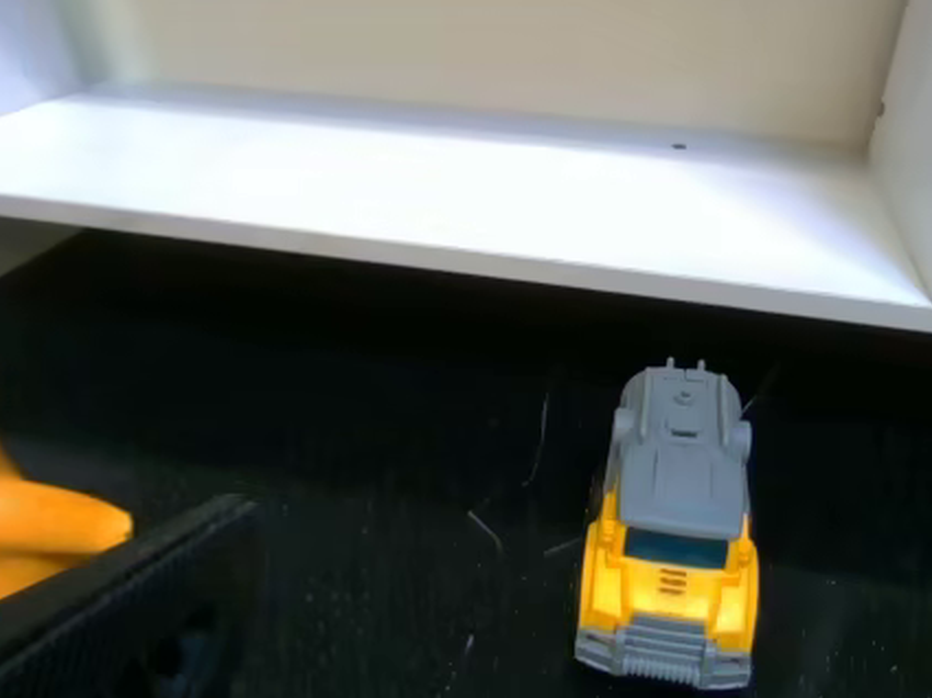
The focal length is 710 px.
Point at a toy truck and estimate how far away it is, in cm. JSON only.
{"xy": [665, 620], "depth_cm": 21.4}
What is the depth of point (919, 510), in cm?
30.9
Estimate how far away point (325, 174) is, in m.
0.371
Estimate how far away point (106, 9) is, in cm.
48.8
